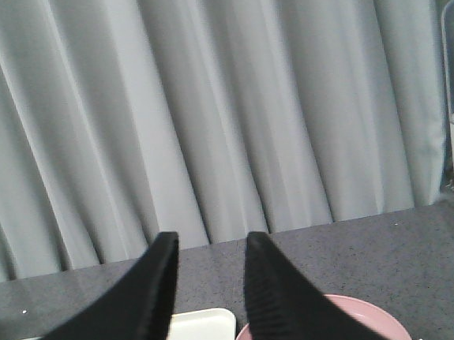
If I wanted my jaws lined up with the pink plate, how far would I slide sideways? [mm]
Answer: 189 mm right.
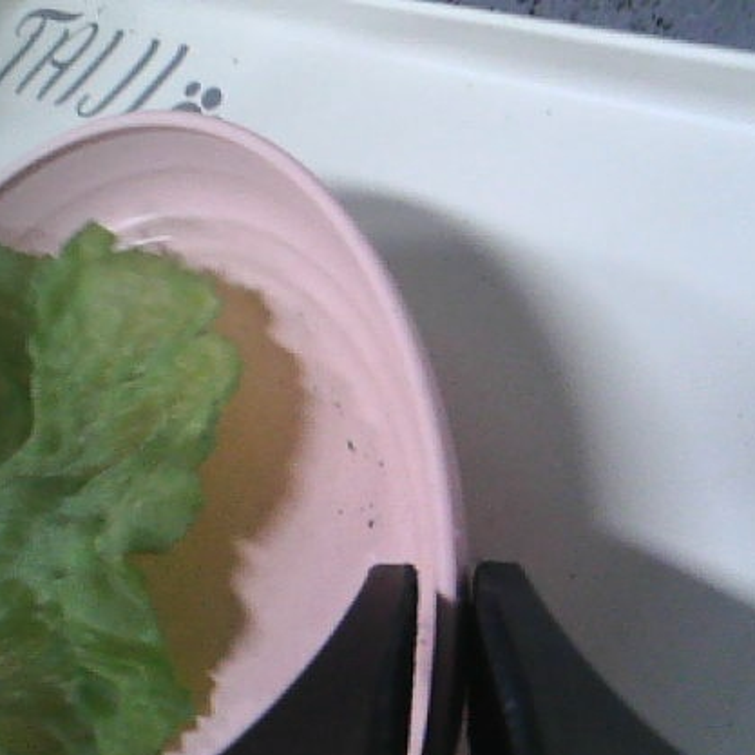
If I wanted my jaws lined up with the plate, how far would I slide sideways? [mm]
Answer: 22 mm left.
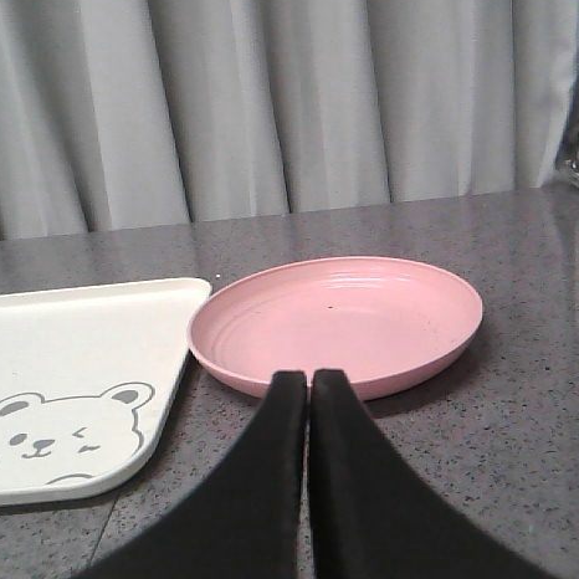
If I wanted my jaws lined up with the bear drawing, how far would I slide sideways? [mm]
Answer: 154 mm left.
